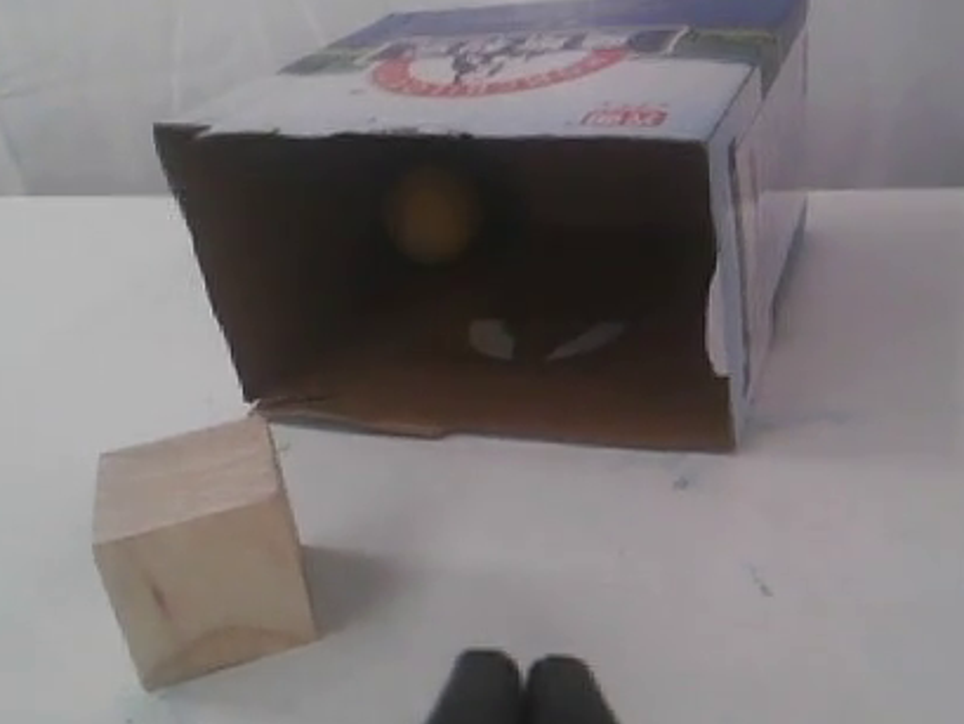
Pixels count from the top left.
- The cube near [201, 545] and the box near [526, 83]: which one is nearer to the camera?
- the cube
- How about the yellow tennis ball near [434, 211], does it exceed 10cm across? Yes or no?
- no
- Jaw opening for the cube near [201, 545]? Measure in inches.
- approx. 2.5in
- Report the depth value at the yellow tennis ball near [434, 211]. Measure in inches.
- approx. 25.1in
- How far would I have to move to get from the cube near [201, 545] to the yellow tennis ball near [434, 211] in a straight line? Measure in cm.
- approx. 30.7cm
